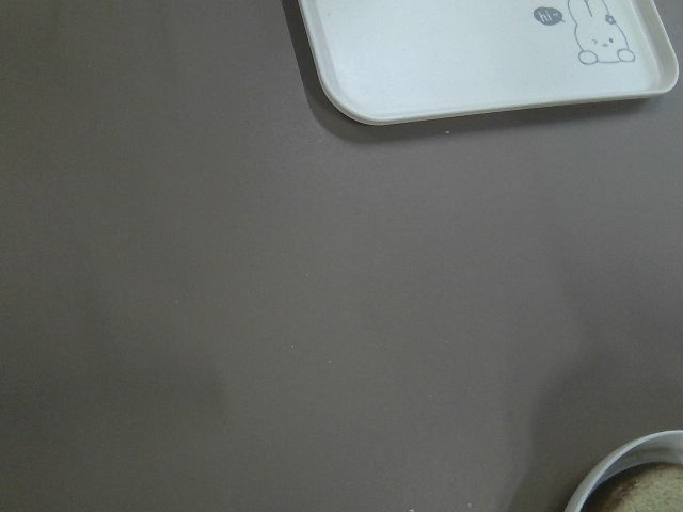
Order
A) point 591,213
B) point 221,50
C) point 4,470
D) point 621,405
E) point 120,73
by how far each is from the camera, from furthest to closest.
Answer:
1. point 591,213
2. point 621,405
3. point 221,50
4. point 120,73
5. point 4,470

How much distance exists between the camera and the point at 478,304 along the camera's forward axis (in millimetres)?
305

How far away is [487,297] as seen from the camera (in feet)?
1.01

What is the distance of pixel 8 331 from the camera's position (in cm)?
22.9

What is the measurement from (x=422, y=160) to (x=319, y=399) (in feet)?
0.53

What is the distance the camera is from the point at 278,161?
0.947ft

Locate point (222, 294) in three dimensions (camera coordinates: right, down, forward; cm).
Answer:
(-6.3, 1.9, 26.2)

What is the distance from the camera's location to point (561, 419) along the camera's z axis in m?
0.30

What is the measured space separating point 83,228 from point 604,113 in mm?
366

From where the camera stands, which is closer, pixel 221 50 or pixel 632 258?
pixel 221 50

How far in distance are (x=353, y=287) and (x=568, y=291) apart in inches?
5.87

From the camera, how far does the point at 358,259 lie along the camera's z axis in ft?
0.95

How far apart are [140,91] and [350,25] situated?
0.14 m

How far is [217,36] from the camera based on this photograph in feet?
0.97

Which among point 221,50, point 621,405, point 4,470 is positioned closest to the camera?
point 4,470

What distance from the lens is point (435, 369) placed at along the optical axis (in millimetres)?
287

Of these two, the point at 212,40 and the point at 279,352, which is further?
the point at 212,40

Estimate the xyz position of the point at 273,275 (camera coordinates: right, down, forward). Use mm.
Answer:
(-37, 9, 272)

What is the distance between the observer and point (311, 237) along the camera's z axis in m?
0.28

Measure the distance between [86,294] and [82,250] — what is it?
0.075ft

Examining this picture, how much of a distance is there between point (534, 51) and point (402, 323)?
0.23 meters

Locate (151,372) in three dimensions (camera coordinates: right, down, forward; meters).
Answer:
(-0.093, 0.056, 0.243)

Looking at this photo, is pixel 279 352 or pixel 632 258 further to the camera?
pixel 632 258
